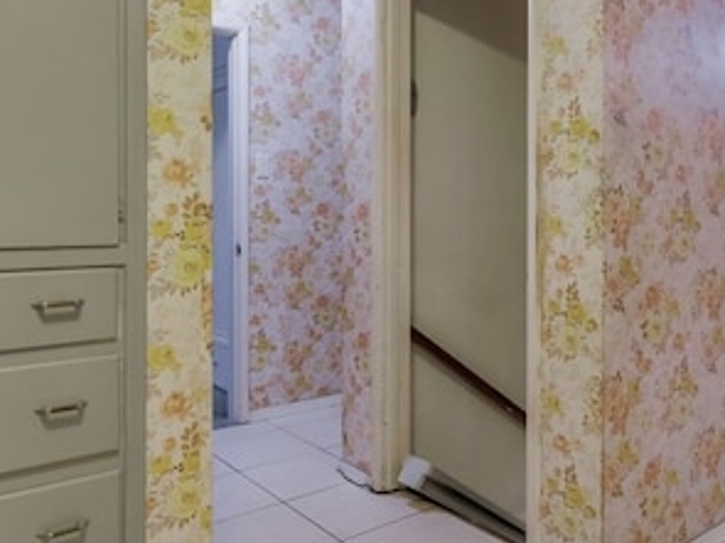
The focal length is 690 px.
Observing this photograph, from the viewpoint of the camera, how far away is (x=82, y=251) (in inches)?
57.7

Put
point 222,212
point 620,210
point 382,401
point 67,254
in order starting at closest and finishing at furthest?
point 67,254 → point 620,210 → point 382,401 → point 222,212

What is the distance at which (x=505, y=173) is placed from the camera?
2902 mm

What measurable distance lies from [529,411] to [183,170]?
4.07 feet

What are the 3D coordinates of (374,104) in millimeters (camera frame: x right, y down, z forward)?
(62, -657, 2708)

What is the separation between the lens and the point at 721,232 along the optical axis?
2.20 metres

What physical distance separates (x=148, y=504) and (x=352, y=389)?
4.71ft

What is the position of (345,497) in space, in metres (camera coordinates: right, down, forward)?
(-0.05, 0.88, 2.77)

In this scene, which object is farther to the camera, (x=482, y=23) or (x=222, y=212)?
(x=222, y=212)

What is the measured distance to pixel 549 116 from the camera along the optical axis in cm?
200

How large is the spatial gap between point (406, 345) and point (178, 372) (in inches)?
51.4

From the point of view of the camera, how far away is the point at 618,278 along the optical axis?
188 centimetres

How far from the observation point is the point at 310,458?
3224 mm

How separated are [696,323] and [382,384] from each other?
120cm

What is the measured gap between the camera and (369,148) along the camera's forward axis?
2757 millimetres

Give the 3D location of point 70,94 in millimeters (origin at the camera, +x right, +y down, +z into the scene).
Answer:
(-565, -351, 1435)

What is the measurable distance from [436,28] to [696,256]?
1421 millimetres

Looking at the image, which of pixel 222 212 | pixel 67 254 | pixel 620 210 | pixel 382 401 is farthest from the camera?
pixel 222 212

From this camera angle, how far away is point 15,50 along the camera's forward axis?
4.52 ft

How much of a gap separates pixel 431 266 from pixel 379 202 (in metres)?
0.35

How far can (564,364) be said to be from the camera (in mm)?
1987

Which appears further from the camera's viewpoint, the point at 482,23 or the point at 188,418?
the point at 482,23

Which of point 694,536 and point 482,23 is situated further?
point 482,23
